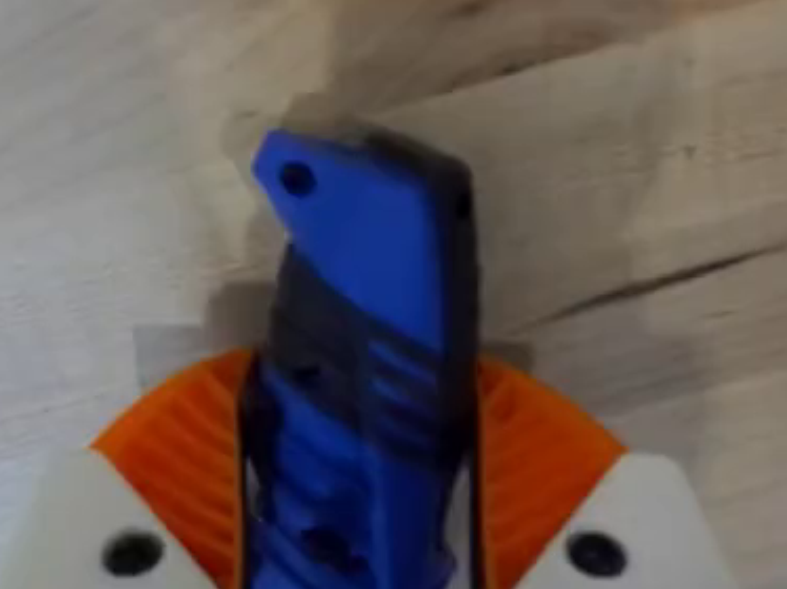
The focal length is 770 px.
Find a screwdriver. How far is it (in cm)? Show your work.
Position in the image: (367, 266)
Edge pixels: (257, 385), (474, 389)
Span in the image = √((474 - 257)² + (389 - 385)²) = 217 px
Real span ≈ 4.9 cm
Distance = focal length × real span / span in the image = 770 × 4.9 / 217 = 17.4 cm
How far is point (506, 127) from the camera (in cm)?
16.9
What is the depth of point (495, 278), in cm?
18.5
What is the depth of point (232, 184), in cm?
17.4
